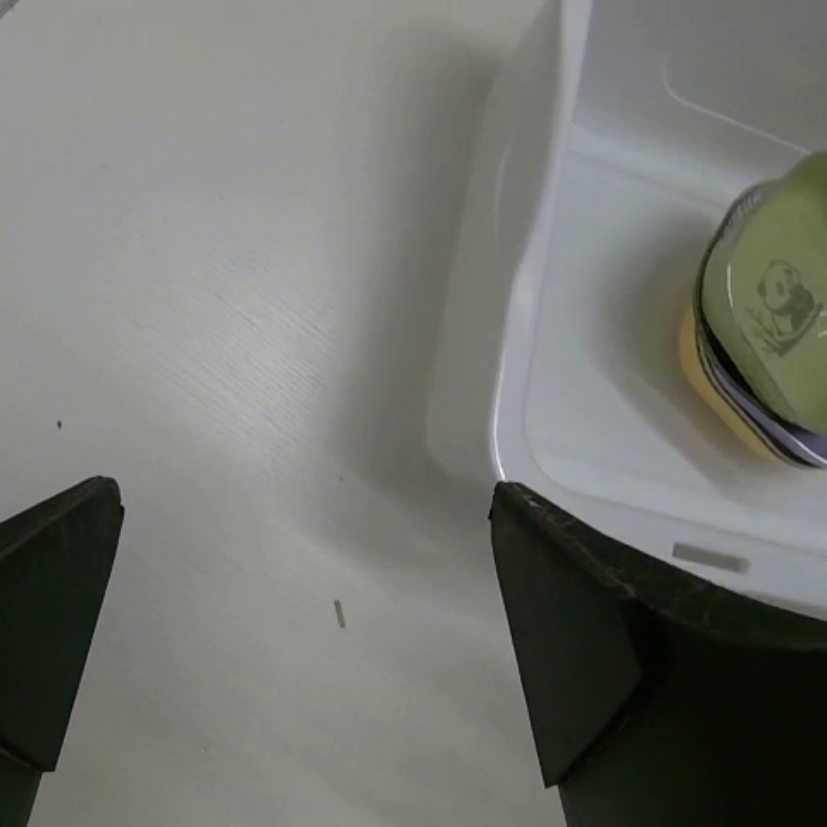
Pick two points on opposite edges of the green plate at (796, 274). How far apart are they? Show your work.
Actual size ≈ 14.4 cm
Opposite edges: (795, 167), (795, 422)
Apparent size = 422 − 167 = 255 px
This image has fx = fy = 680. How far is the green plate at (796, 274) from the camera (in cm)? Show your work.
Depth = focal length × actual size / apparent size = 680 × 14.4 / 255 = 38.4 cm
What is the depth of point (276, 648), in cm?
37.3
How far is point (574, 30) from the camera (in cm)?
28.5
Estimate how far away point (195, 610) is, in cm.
36.4
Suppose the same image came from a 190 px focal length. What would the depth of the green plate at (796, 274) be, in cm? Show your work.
Depth = focal length × actual size / apparent size = 190 × 14.4 / 255 = 10.7 cm
